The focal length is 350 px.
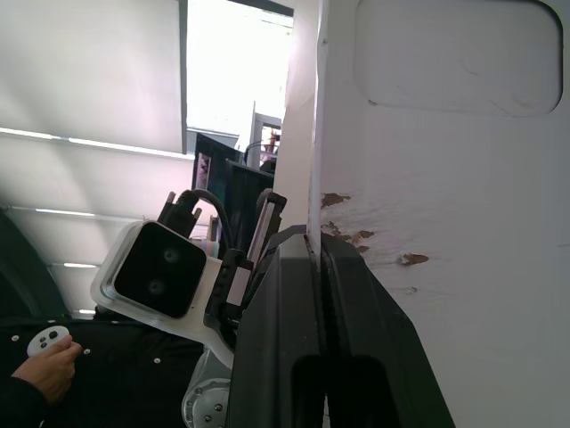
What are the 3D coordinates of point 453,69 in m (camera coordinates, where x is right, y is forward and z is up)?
(0.065, 0.131, 0.054)

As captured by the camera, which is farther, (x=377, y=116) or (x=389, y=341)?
(x=377, y=116)

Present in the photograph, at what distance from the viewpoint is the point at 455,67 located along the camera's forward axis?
131 millimetres

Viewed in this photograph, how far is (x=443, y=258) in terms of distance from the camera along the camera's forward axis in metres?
0.117

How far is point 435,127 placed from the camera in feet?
0.417

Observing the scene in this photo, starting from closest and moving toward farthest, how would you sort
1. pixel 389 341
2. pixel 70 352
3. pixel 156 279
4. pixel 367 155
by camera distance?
pixel 389 341, pixel 367 155, pixel 156 279, pixel 70 352

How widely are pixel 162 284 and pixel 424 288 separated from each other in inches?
4.79

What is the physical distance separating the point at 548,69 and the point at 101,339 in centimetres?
97.2

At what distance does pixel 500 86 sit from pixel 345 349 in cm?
12.6

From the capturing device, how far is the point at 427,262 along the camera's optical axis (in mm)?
116

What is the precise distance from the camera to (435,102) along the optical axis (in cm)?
12.9

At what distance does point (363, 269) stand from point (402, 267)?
0.045 meters

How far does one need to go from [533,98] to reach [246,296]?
15.1cm

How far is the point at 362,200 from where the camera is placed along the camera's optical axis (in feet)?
0.373

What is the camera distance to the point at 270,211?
19.2 centimetres

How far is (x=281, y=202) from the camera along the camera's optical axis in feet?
0.622

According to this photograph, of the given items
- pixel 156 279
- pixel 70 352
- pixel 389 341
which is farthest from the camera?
pixel 70 352

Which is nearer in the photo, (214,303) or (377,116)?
(377,116)

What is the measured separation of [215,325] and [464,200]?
0.130 m

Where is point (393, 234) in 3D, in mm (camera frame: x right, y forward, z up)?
(37, 115, -7)

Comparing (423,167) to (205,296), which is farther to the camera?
(205,296)

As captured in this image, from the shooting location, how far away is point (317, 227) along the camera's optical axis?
89 millimetres

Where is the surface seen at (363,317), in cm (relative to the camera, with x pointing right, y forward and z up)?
(1.5, 6.4, -1.9)
